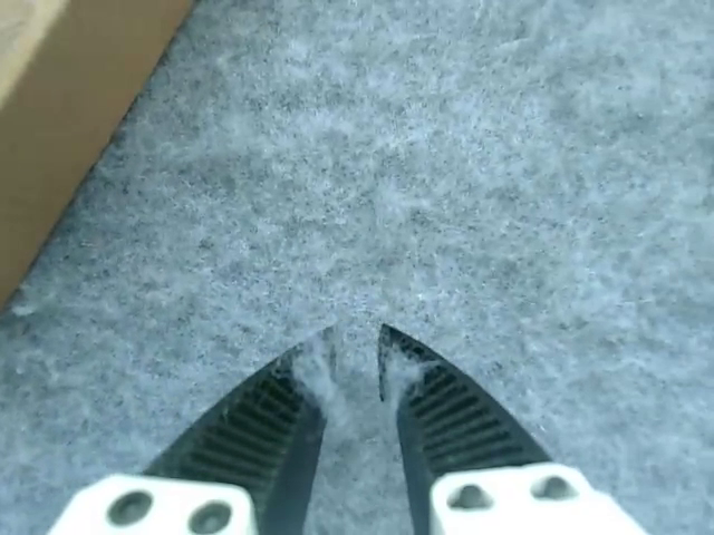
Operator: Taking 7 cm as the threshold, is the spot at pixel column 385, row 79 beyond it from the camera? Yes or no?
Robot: Yes.
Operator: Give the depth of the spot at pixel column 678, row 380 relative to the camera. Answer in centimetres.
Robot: About 13.0 cm.
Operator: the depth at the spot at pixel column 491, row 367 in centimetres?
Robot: About 13.2 cm.
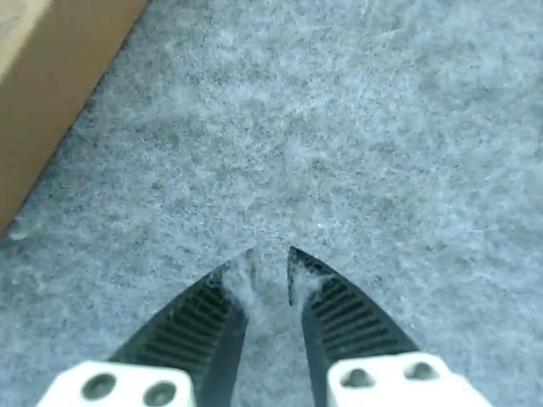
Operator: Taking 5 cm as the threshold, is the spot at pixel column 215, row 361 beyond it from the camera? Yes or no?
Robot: Yes.
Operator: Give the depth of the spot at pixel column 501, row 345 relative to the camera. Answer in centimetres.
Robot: About 12.8 cm.
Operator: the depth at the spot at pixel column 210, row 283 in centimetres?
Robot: About 11.0 cm.
